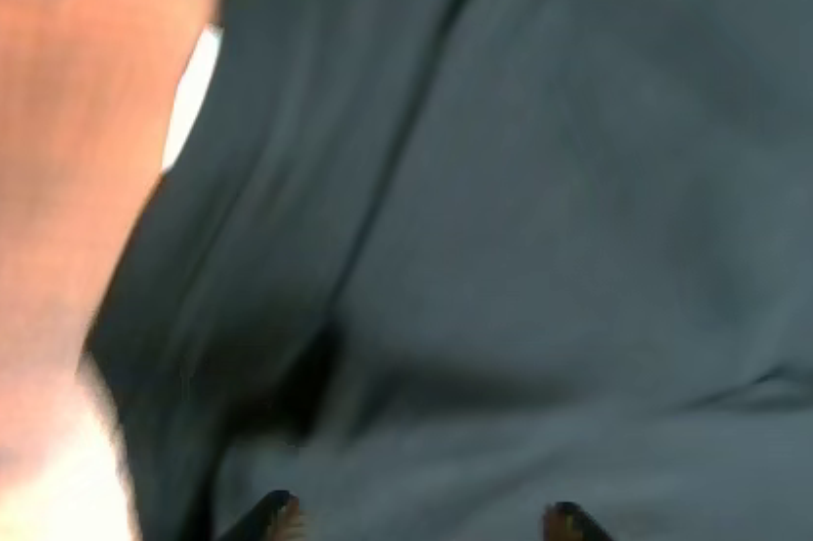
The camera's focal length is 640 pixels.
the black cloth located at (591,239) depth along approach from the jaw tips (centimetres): 13.4
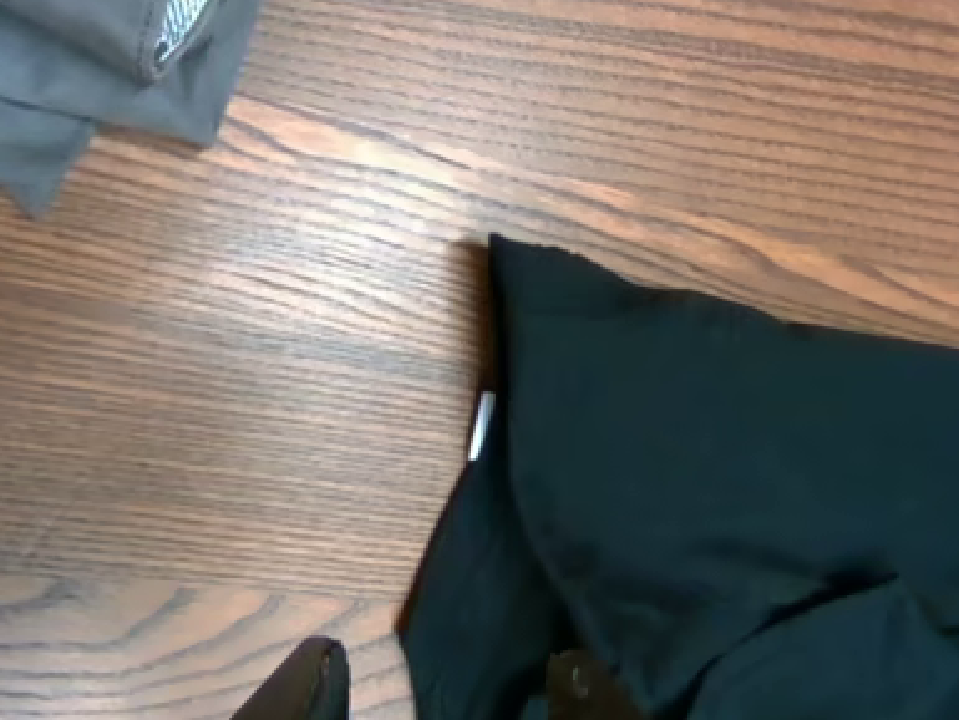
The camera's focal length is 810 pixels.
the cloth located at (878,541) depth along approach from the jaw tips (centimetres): 22.0
